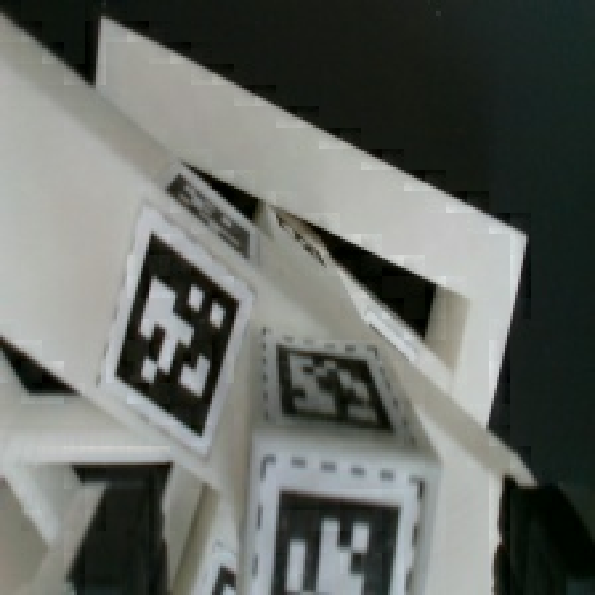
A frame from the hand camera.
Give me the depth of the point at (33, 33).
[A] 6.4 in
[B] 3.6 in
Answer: A
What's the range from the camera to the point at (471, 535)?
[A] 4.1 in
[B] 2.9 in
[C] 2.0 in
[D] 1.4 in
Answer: A
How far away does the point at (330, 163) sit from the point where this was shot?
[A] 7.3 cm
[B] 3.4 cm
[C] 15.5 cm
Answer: C
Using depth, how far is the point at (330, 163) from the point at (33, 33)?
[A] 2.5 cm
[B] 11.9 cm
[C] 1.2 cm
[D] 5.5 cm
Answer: B
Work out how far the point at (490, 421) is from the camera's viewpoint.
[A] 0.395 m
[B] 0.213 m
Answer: B
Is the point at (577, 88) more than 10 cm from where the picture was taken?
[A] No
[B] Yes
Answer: B
